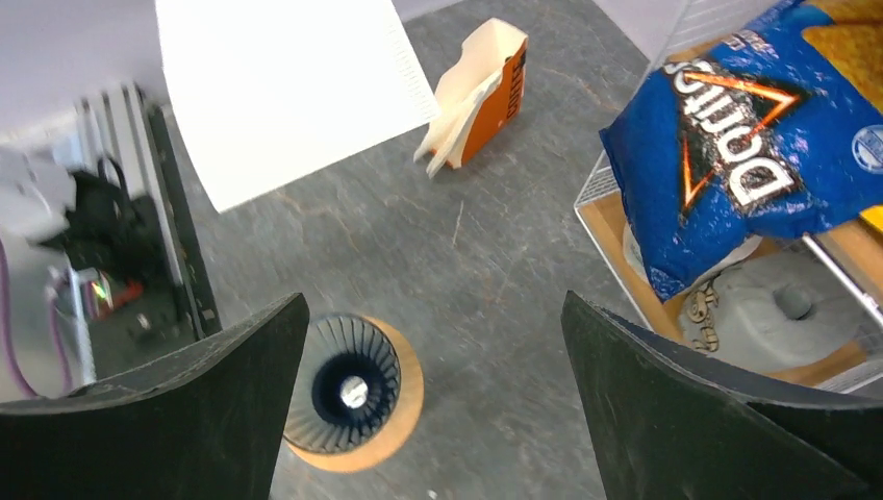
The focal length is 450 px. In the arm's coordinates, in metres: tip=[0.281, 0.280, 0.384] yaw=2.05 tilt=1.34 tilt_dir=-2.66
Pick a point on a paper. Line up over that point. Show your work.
Paper: at (299, 85)
Where the gripper would land: (438, 419)
Error right in the picture ≈ -0.051 m
Error up in the picture ≈ 0.082 m
Picture right, in the arm's axes = (cos(yaw), sin(yaw)) = (cos(2.05), sin(2.05)) = (-0.461, 0.887)
Picture up, in the arm's axes = (-sin(yaw), cos(yaw)) = (-0.887, -0.461)
Move = error right · picture right + error up · picture up = -0.051 · (-0.461, 0.887) + 0.082 · (-0.887, -0.461) = (-0.049, -0.083) m
Target = tip + move = (0.281, 0.280) + (-0.049, -0.083) = (0.232, 0.197) m
Length of the move = √((-0.049)² + (-0.083)²) = 0.096 m
Lined up to begin with (within 0.02 m)? 0.096 ≥ 0.02, so no
